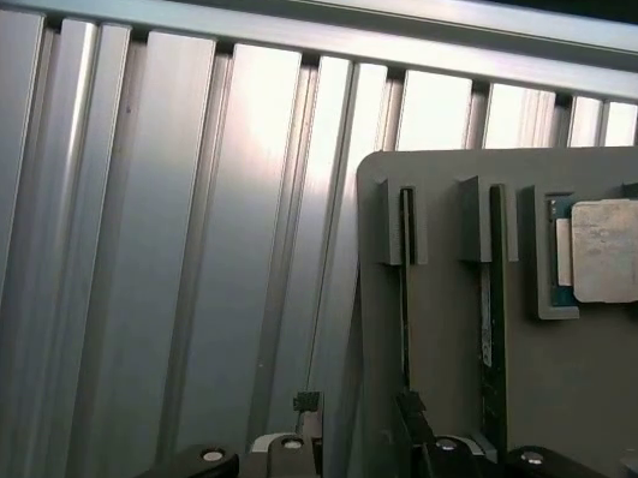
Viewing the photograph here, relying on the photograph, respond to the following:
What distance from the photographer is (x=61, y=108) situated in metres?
0.215

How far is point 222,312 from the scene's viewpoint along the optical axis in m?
0.213

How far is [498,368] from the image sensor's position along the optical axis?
0.189 m

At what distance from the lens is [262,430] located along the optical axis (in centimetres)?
21.2

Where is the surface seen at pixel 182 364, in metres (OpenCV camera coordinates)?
(-0.062, 0.056, 0.213)

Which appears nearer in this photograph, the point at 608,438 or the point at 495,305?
the point at 495,305

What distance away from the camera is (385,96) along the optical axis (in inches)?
8.63

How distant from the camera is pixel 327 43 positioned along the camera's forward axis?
218mm

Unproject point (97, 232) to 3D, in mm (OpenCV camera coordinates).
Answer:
(-100, -3, 214)

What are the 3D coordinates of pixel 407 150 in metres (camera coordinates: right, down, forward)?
(0.041, -0.040, 0.216)

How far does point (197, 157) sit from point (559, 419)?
0.658 feet

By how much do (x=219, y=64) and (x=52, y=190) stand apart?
96 millimetres

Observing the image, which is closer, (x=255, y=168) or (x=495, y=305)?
(x=495, y=305)

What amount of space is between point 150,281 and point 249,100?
0.094 m

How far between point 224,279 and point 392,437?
0.337ft

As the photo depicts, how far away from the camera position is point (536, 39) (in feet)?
0.721

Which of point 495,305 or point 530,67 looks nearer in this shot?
point 495,305

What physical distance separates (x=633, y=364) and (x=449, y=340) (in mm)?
85

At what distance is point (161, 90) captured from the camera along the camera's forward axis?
0.216 m

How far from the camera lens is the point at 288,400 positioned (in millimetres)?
212

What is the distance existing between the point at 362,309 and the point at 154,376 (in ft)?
0.322
